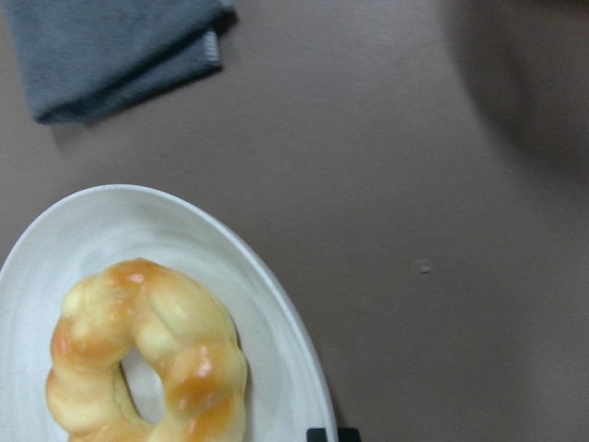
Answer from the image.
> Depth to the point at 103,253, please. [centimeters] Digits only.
22.1
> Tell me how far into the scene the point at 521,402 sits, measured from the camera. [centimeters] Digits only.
19.5
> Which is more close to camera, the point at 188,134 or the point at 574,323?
point at 574,323
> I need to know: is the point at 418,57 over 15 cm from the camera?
Yep.
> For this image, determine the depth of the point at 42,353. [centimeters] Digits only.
23.5
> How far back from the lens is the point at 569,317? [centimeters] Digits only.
19.2
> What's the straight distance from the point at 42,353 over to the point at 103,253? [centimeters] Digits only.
7.1
